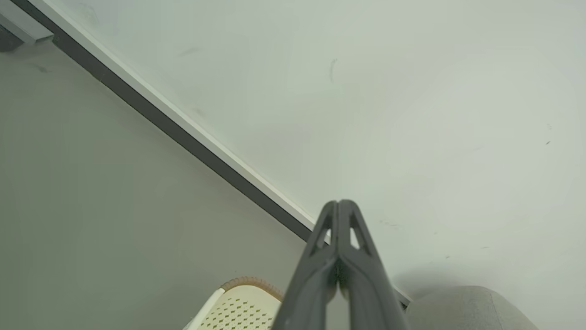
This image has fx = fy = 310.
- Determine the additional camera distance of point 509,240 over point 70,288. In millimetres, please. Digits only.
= 229
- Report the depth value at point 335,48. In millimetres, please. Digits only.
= 524
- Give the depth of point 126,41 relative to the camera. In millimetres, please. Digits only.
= 587
